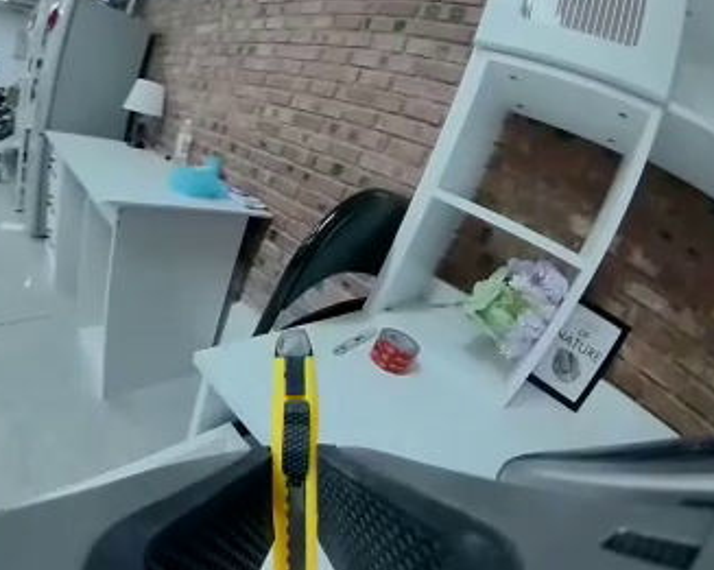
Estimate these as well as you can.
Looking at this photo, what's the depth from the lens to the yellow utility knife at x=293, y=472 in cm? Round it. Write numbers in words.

eleven centimetres

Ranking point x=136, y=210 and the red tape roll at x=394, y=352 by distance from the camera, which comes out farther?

point x=136, y=210

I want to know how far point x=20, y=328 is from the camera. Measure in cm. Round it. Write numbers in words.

ninety-one centimetres

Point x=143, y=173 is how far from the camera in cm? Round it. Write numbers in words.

ninety-nine centimetres

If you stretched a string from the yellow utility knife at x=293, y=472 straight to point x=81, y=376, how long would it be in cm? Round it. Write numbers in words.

one hundred thirty centimetres

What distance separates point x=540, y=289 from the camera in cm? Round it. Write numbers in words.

forty-eight centimetres

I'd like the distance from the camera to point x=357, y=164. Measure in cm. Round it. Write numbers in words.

ninety-five centimetres

